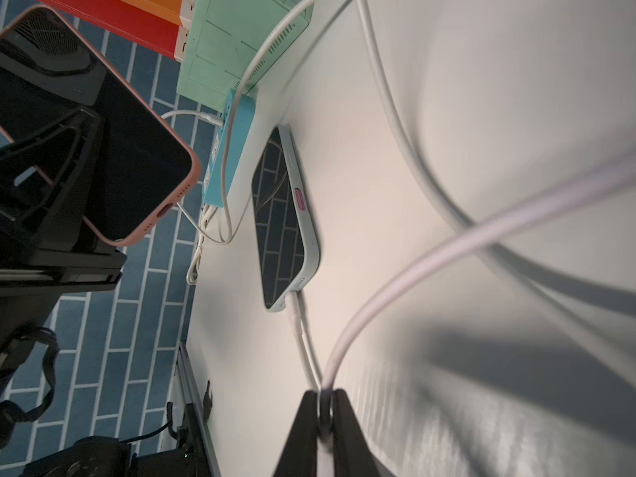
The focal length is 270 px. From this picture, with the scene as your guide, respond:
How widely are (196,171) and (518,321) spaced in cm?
17.2

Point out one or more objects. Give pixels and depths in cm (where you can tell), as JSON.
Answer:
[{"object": "phone", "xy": [284, 214], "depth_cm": 20.1}, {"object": "white plug", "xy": [294, 310], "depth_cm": 17.5}, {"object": "cable", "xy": [469, 235]}]

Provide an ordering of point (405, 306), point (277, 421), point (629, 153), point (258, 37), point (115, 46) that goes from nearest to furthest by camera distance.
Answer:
point (629, 153) → point (405, 306) → point (277, 421) → point (258, 37) → point (115, 46)

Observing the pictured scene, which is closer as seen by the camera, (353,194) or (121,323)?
(353,194)

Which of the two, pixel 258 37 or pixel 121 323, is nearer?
pixel 258 37

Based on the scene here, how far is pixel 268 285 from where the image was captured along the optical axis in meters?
0.209

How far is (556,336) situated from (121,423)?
0.718 metres

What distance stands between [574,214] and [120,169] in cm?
20.8

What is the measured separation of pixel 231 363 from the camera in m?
0.281

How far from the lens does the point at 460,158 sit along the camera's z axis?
0.100 m

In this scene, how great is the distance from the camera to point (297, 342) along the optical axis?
16.7cm

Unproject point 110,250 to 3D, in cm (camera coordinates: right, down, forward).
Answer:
(-13.7, 0.8, 17.7)

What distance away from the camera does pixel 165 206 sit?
0.165m

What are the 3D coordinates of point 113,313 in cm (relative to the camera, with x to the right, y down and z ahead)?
(-39.5, 13.7, 51.4)

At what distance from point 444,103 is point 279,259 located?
0.135 meters

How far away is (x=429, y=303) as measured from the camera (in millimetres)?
102

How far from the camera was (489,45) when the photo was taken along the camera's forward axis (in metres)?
0.098

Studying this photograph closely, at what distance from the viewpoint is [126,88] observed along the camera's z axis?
0.163m
